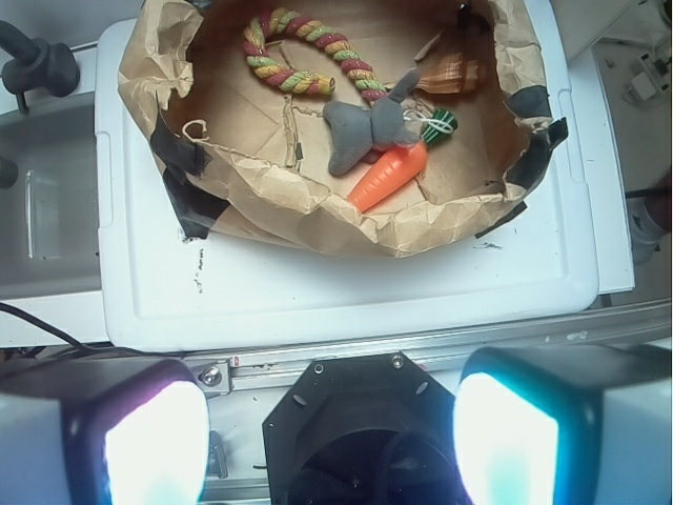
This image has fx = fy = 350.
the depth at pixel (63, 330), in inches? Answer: 11.5 in
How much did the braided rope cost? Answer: The photo can't tell me what the rope cost.
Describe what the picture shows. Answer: A crumpled brown paper bag holding a few toy-like items sits on a white plastic surface, with parts of a gripper in the foreground.
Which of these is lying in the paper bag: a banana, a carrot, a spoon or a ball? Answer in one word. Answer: Carrot
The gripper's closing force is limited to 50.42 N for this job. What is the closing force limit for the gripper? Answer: The closing force limit is 50.42 N.
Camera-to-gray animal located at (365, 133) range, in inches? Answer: 10.1 in
